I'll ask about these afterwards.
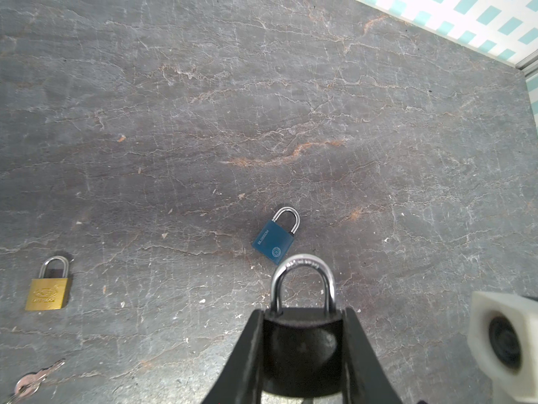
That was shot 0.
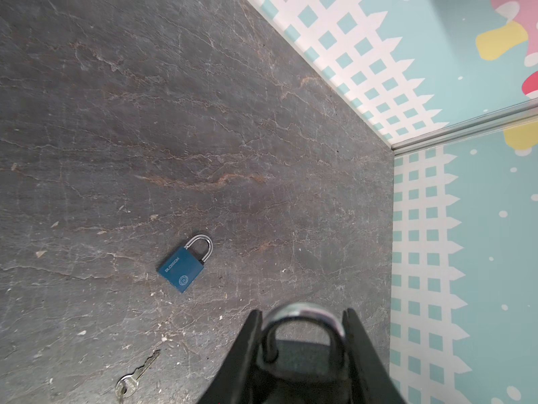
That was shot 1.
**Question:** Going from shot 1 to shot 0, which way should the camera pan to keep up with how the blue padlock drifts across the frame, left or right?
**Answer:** right

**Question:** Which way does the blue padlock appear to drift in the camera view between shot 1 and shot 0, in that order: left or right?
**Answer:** right

